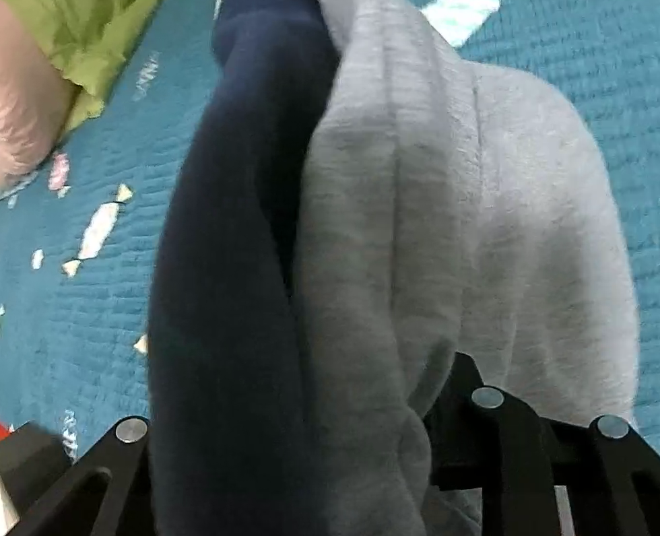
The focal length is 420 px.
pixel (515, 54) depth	26.1 centimeters.
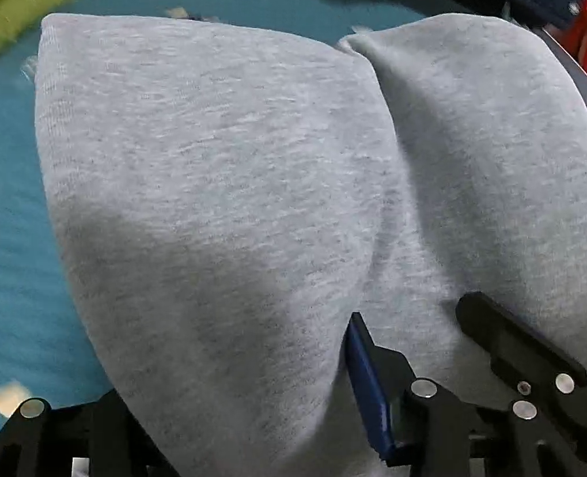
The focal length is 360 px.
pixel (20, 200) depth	25.6 centimeters.
